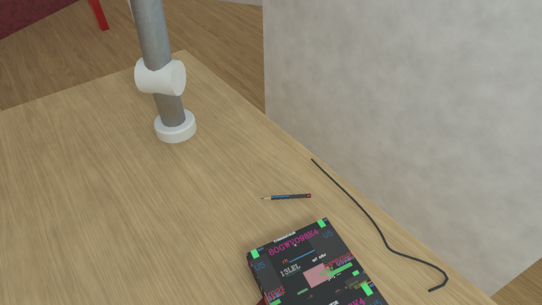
Q: Is the pencil at pixel 288,196 nearer to the camera than the surface at 270,16, or the other way round?
a. the surface at 270,16
b. the pencil at pixel 288,196
A: b.
Q: What is the distance between the camera and the surface at 257,265?
a. 332 millimetres
b. 228 millimetres
c. 157 millimetres
d. 483 millimetres
A: d.
Q: Of the surface at 8,81 and the surface at 191,105, is the latter farther from the camera?
a. Yes
b. No
A: b.
Q: the depth at the surface at 230,45?
a. 4763 millimetres
b. 2515 millimetres
A: b.
